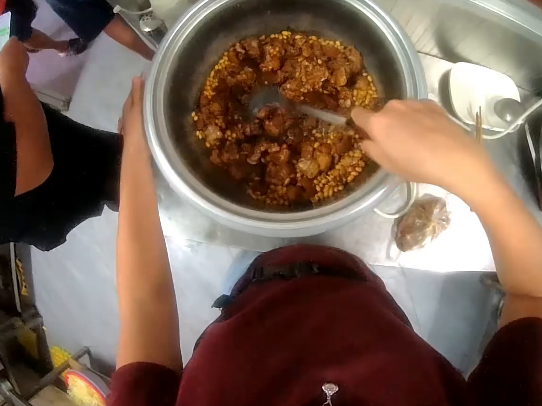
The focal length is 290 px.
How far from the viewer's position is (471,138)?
0.615 feet

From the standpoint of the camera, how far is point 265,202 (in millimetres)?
454

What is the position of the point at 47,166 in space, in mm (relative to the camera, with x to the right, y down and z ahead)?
(-352, -53, 351)

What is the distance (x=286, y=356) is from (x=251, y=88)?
1.341 ft

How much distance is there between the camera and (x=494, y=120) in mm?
517

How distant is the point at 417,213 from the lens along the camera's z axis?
540 mm

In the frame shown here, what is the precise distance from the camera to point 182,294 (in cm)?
124.8

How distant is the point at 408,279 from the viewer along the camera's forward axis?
1344 mm

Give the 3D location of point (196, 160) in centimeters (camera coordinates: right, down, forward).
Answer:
(-12.3, -7.0, 46.4)

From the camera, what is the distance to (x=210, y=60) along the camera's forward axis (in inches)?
18.05

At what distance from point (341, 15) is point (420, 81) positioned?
0.551 ft

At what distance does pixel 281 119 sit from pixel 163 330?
0.36 meters

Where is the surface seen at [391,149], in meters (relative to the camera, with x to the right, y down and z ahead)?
(0.094, -0.042, 0.212)

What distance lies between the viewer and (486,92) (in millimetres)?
514

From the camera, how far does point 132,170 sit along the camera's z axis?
13.84 inches

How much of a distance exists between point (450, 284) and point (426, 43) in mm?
1322

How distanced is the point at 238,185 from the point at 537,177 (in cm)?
71.0

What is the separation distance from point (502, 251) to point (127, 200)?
0.42 m
